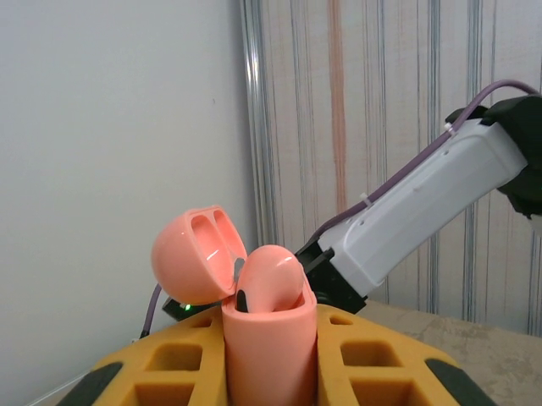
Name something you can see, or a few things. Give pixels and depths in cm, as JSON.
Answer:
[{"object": "open pink charging case", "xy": [270, 355], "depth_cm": 6.6}]

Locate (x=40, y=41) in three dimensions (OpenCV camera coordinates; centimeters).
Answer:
(-41.0, -29.1, 59.1)

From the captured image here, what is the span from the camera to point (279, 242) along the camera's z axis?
3.404 ft

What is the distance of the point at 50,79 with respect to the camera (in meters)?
0.607

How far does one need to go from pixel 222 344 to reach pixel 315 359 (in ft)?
0.067

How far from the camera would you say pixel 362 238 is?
0.941 feet

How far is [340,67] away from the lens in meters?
0.821

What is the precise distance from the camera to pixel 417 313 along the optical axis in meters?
0.728

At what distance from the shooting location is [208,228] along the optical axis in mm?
89

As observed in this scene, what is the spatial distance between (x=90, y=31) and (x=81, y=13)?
0.111 feet

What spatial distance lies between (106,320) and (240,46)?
834 mm

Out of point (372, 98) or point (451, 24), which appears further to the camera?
point (372, 98)

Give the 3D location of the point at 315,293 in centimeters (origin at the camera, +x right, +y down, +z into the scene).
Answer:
(4.0, 7.7, 28.1)

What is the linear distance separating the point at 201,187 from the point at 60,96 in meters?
0.394

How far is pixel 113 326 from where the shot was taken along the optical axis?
733 mm

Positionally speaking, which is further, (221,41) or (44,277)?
(221,41)

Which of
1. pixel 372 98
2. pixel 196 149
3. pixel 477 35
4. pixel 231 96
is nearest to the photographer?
pixel 477 35

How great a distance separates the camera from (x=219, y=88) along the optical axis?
0.949 m
